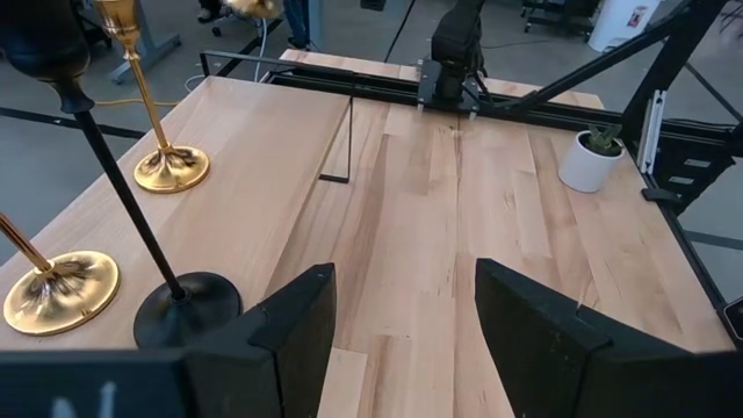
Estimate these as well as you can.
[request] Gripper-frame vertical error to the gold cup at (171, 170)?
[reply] down 2.8 centimeters
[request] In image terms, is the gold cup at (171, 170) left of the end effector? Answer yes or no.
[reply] yes
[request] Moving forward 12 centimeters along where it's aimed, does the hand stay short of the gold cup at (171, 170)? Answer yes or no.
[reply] yes
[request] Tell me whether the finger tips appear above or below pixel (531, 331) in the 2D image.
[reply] above
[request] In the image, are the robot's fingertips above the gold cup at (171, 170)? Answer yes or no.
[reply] no
